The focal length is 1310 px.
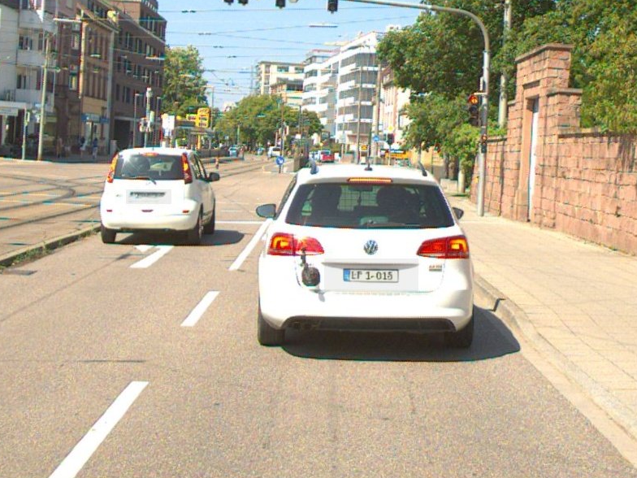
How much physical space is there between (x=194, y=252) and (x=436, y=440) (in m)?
13.8

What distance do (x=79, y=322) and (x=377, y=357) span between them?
327cm

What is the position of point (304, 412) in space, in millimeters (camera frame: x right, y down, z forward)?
(-83, 1005, 8079)

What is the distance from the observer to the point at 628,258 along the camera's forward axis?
19529mm

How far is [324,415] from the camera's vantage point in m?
7.94

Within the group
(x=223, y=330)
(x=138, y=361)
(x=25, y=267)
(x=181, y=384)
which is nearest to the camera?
(x=181, y=384)

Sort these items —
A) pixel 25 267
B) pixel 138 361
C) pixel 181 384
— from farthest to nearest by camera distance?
1. pixel 25 267
2. pixel 138 361
3. pixel 181 384

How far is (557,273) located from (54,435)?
1056cm

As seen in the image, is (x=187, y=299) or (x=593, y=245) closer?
(x=187, y=299)

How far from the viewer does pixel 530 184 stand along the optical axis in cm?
3226

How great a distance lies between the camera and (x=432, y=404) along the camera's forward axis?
833 centimetres

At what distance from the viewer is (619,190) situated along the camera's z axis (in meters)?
21.5

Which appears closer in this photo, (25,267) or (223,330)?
(223,330)

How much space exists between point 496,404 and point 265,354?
97.3 inches

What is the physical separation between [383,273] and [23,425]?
10.1 ft

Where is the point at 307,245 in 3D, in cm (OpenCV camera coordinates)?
(-8, 5, 968)

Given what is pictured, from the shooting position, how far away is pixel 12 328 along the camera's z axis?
1184 centimetres

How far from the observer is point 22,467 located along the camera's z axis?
6.73 meters

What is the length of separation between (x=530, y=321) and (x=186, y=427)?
5217mm

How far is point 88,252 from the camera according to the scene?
810 inches

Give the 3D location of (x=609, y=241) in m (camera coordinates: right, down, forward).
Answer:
(4.93, 0.03, 22.12)

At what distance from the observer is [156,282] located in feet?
52.8

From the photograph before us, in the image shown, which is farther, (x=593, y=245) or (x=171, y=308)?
(x=593, y=245)
